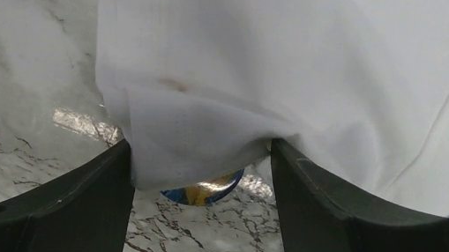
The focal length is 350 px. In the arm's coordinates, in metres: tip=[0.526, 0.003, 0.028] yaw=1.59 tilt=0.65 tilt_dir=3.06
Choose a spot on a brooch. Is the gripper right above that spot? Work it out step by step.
Brooch: pixel (203, 191)
Going straight down, the gripper lands at: (203, 144)
Offset right in the picture ~ 0.000 m
Offset up in the picture ~ -0.024 m
Picture right, in the arm's axes = (cos(yaw), sin(yaw)) = (cos(1.59), sin(1.59)) = (-0.019, 1.000)
Picture up, in the arm's axes = (-sin(yaw), cos(yaw)) = (-1.000, -0.019)
Move = offset right * picture right + offset up * picture up = 0.000 * (-0.019, 1.000) + (-0.024) * (-1.000, -0.019) = (0.024, 0.000) m
Target = tip + move = (0.526, 0.003) + (0.024, 0.000) = (0.550, 0.003) m
Distance to move = sqrt(0.024**2 + 0.000**2) = 0.024 m
Lined up (within 0.02 m)? 0.024 >= 0.02, so no
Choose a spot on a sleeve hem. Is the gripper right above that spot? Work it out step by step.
Sleeve hem: pixel (199, 126)
Going straight down, the gripper lands at: (203, 144)
Offset right in the picture ~ -0.002 m
Offset up in the picture ~ 0.008 m
Picture right, in the arm's axes = (cos(yaw), sin(yaw)) = (cos(1.59), sin(1.59)) = (-0.019, 1.000)
Picture up, in the arm's axes = (-sin(yaw), cos(yaw)) = (-1.000, -0.019)
Move = offset right * picture right + offset up * picture up = -0.002 * (-0.019, 1.000) + 0.008 * (-1.000, -0.019) = (-0.008, -0.002) m
Target = tip + move = (0.526, 0.003) + (-0.008, -0.002) = (0.518, 0.001) m
Distance to move = sqrt((-0.008)**2 + (-0.002)**2) = 0.008 m
Lined up (within 0.02 m)? 0.008 < 0.02, so yes
